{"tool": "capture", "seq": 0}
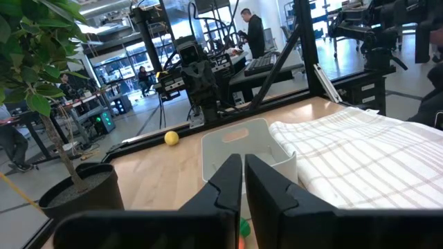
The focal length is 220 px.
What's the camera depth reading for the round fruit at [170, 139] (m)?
0.689 metres

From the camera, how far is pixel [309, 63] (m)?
0.717 metres

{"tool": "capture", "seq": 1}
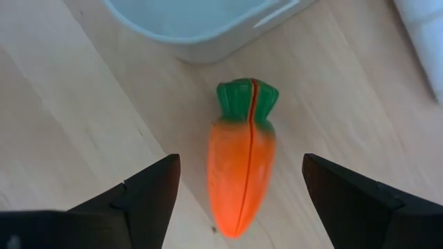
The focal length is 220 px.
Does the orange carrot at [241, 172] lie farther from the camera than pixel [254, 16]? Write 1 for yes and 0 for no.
0

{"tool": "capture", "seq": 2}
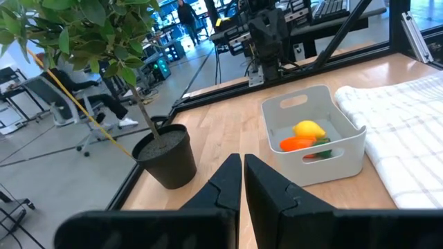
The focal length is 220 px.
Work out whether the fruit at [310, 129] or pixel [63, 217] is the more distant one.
pixel [63, 217]

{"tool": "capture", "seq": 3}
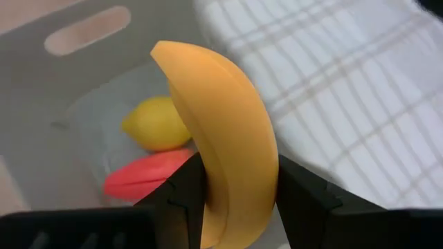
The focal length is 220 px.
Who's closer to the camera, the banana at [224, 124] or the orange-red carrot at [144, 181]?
the banana

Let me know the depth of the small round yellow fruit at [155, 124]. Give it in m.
0.161 metres

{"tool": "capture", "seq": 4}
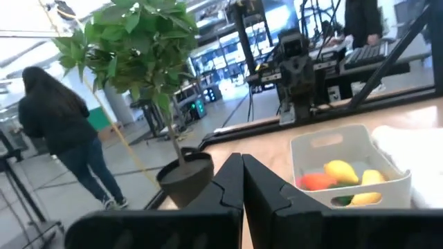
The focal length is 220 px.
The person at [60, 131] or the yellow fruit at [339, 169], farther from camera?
the person

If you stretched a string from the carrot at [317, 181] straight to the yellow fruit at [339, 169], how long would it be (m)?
0.051 metres

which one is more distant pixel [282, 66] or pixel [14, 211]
pixel [14, 211]

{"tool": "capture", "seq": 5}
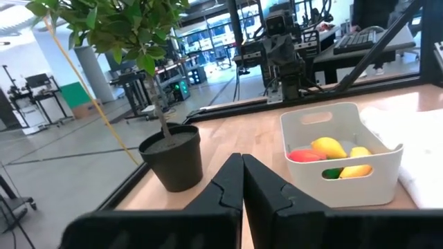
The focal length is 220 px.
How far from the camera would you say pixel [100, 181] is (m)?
2.471 metres

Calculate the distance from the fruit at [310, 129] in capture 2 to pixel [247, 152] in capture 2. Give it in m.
0.138 metres

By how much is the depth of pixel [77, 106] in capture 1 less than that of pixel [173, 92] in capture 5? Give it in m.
4.697 metres

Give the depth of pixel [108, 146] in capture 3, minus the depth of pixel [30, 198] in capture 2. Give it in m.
-2.283 metres

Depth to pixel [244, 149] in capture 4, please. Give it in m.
0.699 metres

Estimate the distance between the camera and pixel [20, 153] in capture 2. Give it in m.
4.028 metres

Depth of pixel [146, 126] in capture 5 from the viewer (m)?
3.944 metres

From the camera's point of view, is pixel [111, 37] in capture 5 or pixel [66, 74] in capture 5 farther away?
pixel [66, 74] in capture 5

